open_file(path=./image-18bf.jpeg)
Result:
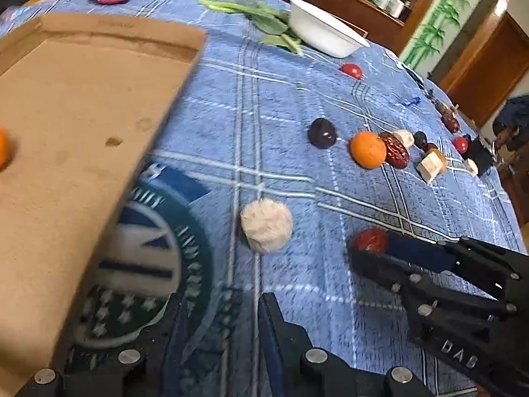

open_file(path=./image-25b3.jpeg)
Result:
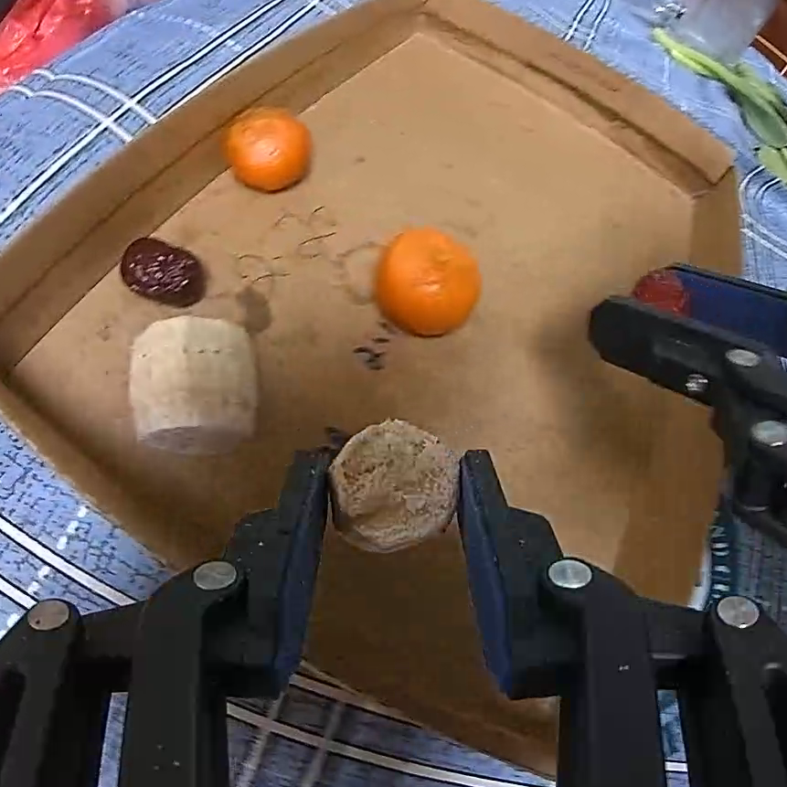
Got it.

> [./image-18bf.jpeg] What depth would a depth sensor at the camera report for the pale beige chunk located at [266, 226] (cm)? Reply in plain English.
The range from the camera to the pale beige chunk located at [266, 226] is 15.3 centimetres.
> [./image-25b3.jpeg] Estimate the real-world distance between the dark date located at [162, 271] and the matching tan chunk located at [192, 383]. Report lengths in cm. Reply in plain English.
Taking depth into account, the dark date located at [162, 271] and the matching tan chunk located at [192, 383] are 4.9 centimetres apart.
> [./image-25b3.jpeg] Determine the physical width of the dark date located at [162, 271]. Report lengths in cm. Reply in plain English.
To fit around the dark date located at [162, 271], the fingers should spread 1.8 centimetres.
